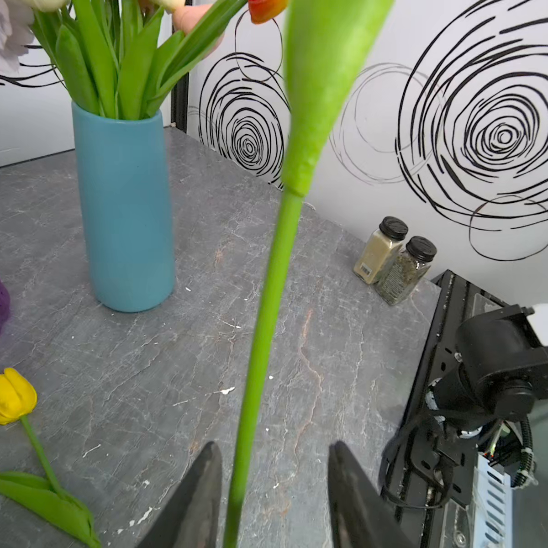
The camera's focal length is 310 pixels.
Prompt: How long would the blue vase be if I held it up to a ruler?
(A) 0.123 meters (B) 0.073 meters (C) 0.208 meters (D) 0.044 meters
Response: (C) 0.208 meters

